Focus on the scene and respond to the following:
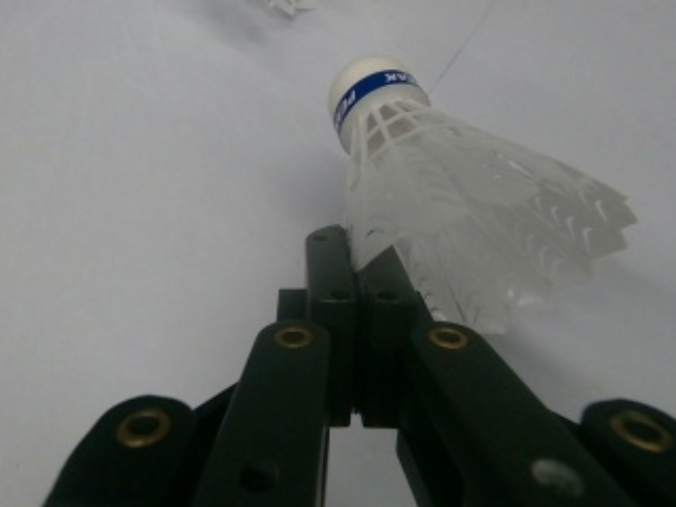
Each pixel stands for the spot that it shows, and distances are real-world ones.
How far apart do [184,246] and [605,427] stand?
13.5cm

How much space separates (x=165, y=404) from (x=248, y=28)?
179 millimetres

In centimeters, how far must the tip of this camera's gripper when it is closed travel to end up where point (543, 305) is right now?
6.0

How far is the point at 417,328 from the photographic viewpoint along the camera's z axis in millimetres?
79

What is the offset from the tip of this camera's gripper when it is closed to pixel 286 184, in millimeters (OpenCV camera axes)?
(-20, -33, 53)

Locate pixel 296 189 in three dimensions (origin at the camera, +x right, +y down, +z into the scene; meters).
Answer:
(-0.015, -0.023, 0.164)

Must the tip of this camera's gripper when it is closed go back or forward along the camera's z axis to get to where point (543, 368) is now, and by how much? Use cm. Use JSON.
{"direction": "forward", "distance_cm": 2.5}

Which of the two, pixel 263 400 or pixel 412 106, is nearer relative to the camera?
pixel 263 400

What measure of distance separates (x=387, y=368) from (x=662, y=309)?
0.105 m

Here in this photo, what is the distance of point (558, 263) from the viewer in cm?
13.1

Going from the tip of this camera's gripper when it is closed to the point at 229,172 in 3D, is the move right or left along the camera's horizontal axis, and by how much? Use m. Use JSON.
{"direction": "left", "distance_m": 0.042}

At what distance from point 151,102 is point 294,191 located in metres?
0.076

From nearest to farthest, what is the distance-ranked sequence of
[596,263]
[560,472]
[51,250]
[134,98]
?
[560,472]
[596,263]
[51,250]
[134,98]

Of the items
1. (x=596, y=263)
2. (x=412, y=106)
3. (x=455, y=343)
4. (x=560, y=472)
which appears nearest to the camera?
(x=560, y=472)

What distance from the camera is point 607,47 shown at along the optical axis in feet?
0.578

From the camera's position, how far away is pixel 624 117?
0.542 ft

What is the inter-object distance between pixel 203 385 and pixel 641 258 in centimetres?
14.2

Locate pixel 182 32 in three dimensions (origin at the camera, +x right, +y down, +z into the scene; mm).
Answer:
(-69, -97, 197)

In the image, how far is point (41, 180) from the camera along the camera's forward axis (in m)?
0.175

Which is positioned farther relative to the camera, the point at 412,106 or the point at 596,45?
the point at 596,45

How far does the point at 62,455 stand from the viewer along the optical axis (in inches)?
5.37

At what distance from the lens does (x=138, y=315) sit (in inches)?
5.97

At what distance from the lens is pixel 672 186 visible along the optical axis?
6.09 inches

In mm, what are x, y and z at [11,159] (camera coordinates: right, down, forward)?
(-136, -39, 181)

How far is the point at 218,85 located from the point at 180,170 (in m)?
0.041

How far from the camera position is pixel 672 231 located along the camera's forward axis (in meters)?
0.149

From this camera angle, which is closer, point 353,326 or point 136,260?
point 353,326
